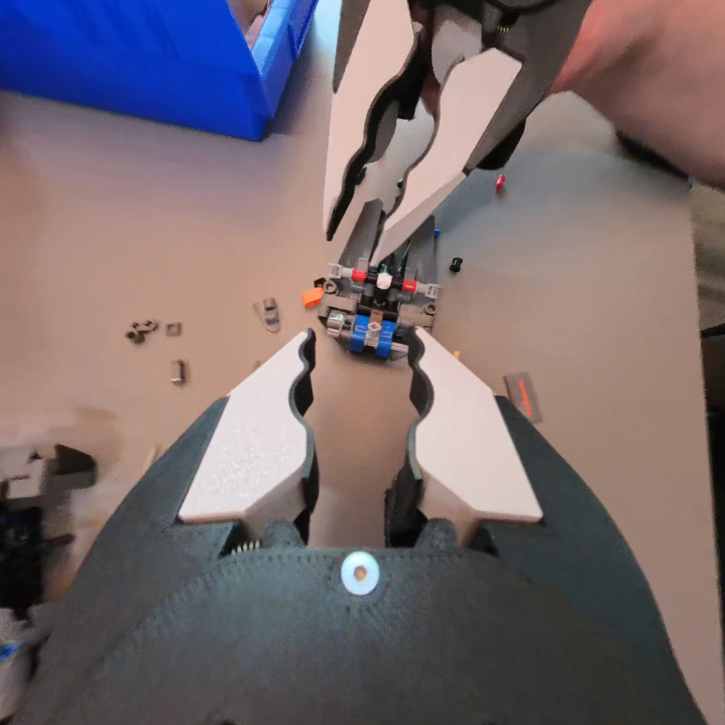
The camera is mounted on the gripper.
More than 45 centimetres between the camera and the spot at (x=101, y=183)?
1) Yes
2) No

2)

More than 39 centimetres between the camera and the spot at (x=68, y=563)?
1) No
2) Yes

1)

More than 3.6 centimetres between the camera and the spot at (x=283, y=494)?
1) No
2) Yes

2)

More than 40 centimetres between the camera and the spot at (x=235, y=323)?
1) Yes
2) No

2)

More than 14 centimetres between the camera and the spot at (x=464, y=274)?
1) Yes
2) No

1)

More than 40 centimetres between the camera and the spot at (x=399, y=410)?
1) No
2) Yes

1)

